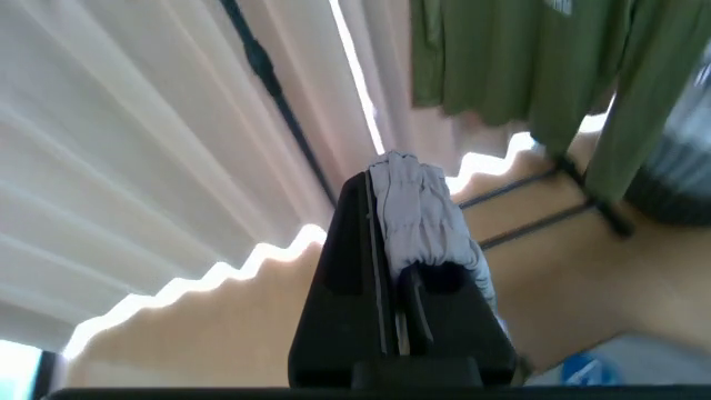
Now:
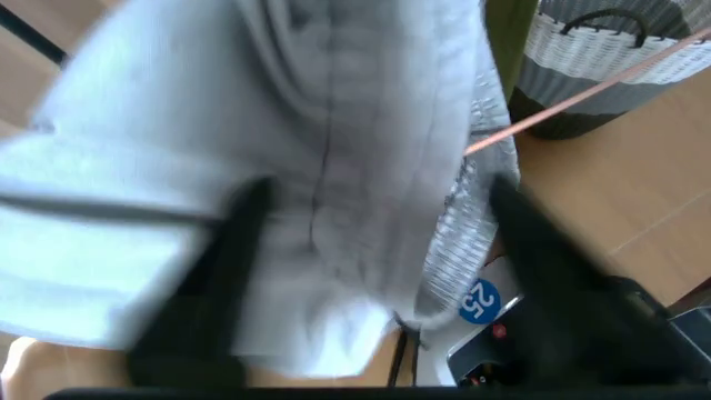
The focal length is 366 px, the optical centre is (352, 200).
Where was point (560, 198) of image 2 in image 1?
[685, 292]
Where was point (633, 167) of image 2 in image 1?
out of view
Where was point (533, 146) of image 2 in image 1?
[653, 229]
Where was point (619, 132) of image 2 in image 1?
out of view
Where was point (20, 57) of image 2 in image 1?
[198, 54]
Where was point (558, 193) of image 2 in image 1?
[682, 286]
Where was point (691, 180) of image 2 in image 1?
out of view
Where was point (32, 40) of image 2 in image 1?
[238, 17]
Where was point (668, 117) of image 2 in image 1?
out of view
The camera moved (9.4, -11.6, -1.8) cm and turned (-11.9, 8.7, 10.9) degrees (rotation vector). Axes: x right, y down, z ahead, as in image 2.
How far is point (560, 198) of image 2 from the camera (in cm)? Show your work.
Same point in image 1: (685, 292)
Lens distortion: small
Without the rotation = (685, 292) rotated by (11.9, -8.7, -10.9) degrees = (595, 157)
Shift in y = 157 - 198 = -41 px
Pixels from centre = 157 - 200 = -43 px
Depth = (focal length × move down - pixels from centre × move ahead) / shift = (366 × (-11.6) - (-43) × (-1.8)) / (-41) = (-4245.6 - 77.4) / (-41) = -4323 / (-41) = 105.4 cm
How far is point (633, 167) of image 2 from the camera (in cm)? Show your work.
Same point in image 1: out of view, so can't triangulate
Depth by eye ≈ 104.9 cm
